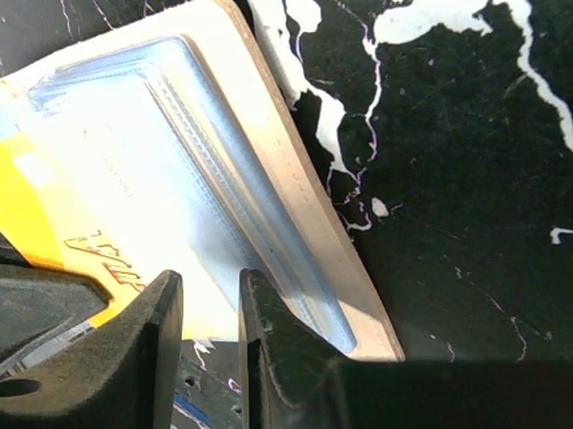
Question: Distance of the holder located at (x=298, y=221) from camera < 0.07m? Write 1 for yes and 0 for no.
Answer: 0

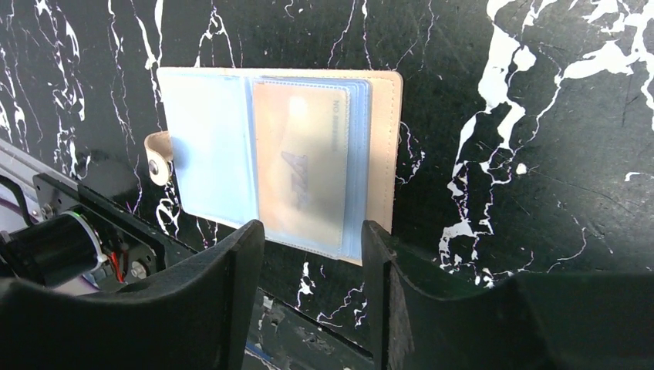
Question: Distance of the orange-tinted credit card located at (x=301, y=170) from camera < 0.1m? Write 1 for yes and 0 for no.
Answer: 0

